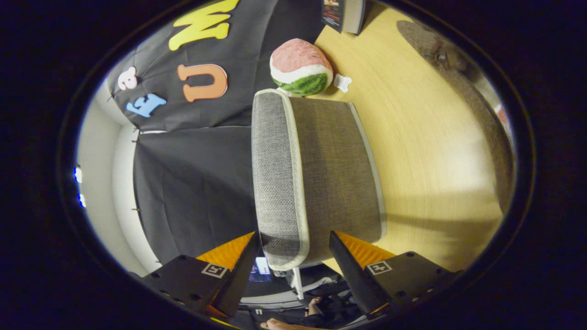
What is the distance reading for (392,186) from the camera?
0.628 feet

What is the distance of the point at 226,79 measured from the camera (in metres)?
0.576

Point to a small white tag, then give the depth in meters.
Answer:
(342, 83), 0.271 meters

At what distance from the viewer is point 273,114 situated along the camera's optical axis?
0.165 metres

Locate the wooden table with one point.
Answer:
[426, 151]

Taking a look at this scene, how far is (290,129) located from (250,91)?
0.768 metres

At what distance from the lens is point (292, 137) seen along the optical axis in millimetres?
155

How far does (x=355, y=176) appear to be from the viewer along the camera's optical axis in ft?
0.648

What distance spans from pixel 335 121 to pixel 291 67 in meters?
0.188

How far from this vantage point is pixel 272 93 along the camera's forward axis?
0.173 m

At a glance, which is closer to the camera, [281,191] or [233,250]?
[233,250]

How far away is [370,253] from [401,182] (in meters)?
0.138

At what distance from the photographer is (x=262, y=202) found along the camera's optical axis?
0.146 metres

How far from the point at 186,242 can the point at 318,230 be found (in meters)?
1.271

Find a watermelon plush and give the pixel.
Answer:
[300,67]

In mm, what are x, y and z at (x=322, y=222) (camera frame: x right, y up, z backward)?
(28, -74, -159)

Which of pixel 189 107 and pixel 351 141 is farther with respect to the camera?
pixel 189 107

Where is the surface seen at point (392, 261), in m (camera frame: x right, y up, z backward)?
(0.062, -0.070, -0.061)

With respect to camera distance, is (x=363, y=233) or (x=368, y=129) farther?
(x=368, y=129)

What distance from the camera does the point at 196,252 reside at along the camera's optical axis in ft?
2.574
